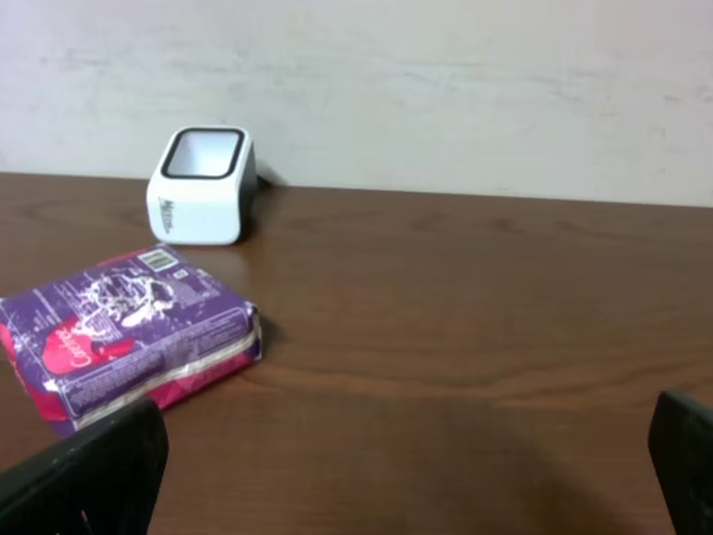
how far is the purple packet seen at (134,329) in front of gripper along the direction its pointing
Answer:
0.167 m ahead.
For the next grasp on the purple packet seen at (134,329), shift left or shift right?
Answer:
Left, that's it.
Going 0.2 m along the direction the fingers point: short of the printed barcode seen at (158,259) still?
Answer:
Yes.
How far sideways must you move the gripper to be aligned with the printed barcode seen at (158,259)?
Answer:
Estimate: 0.179 m to the left.
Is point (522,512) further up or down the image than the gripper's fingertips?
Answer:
In the image, point (522,512) appears further down.
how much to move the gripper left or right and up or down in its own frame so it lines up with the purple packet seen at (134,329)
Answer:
It's 0.157 m to the left and 0.080 m down.
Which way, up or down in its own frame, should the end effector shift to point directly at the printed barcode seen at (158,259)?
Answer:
Move down.
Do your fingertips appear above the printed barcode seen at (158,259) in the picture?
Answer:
No.
